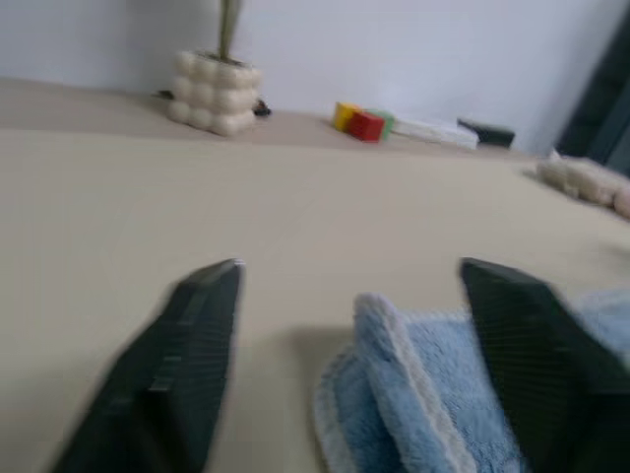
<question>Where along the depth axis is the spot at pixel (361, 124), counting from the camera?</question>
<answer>604mm.</answer>
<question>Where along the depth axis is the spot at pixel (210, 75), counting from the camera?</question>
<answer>432mm.</answer>
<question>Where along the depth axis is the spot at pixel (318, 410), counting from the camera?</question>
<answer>147mm.</answer>
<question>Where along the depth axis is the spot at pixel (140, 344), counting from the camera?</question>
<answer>67mm.</answer>
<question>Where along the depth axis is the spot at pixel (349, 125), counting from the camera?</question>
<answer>619mm.</answer>
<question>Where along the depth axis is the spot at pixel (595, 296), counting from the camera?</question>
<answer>295mm.</answer>
